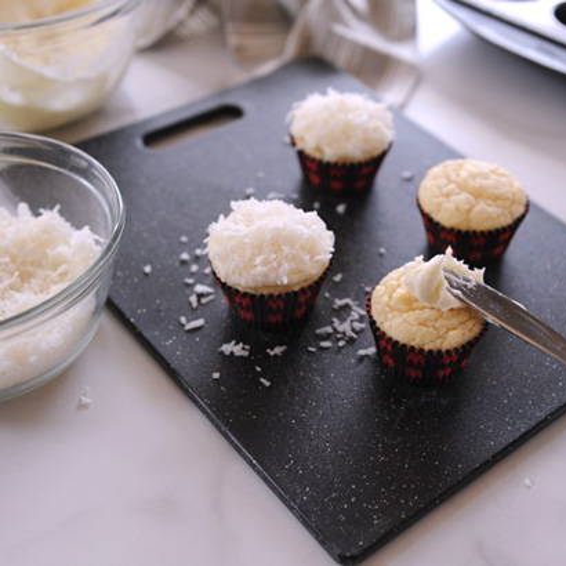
[INFO] farther object (the cutting board handle hole | the paper cupcake wrapper at (420, 358)): The cutting board handle hole.
[INFO] lens-to-white frosting swirl at (268, 245) distance: 28.1 in.
[INFO] the cupcake at (423, 320) - width: 2.8 in.
[INFO] the cupcake at (423, 320) camera distance: 27.5 in.
[INFO] the cupcake at (423, 320) / the cutting board handle hole at (191, 127) distance: 12.8 in.
